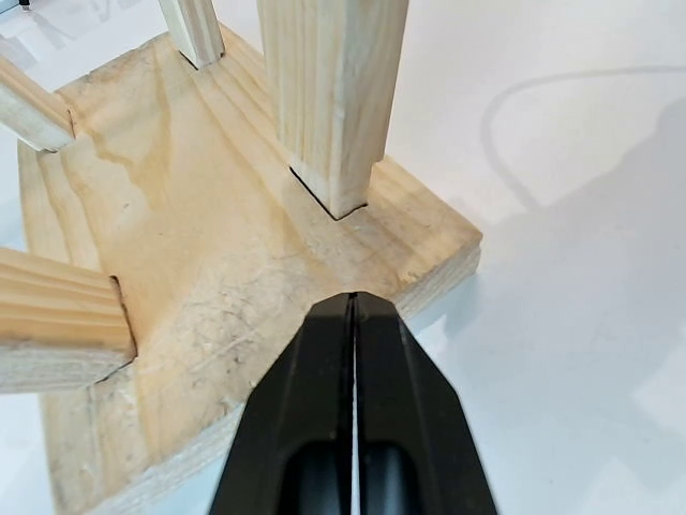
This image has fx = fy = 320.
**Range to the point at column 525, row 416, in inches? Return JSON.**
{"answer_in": 4.4}

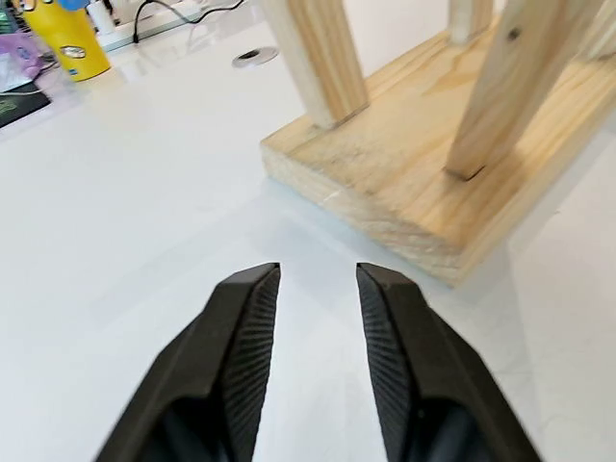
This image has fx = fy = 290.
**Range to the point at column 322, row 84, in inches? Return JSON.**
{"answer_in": 6.4}

